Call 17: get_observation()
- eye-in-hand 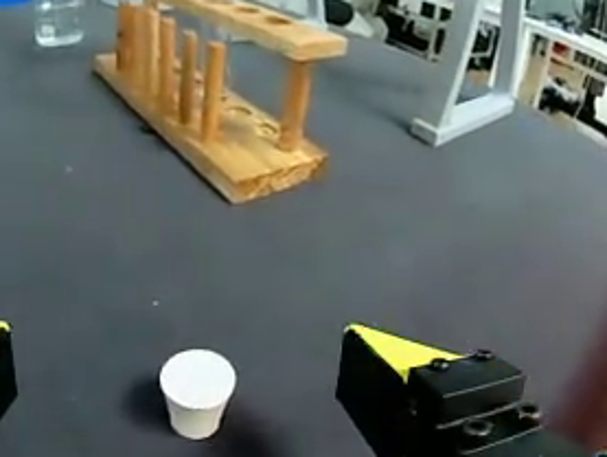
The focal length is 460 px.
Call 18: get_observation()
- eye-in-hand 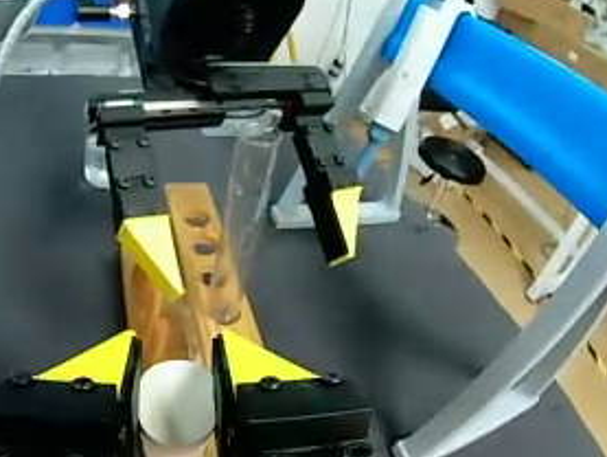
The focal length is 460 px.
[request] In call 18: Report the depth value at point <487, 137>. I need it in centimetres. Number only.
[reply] 329.6
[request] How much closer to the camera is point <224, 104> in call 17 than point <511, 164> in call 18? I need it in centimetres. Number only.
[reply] 272.6
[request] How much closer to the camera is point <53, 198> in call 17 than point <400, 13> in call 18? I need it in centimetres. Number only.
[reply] 16.7
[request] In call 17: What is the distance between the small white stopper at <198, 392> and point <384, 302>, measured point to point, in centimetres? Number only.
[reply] 10.4
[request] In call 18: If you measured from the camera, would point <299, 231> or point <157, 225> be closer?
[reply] point <157, 225>
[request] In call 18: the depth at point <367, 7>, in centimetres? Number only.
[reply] 259.7
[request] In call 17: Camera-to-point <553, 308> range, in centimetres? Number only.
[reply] 21.4
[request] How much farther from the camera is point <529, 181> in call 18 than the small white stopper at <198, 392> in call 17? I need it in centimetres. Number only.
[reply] 276.5
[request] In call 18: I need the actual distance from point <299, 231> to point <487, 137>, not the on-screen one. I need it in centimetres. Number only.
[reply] 320.1
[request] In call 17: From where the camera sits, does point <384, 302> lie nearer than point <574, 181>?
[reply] Yes
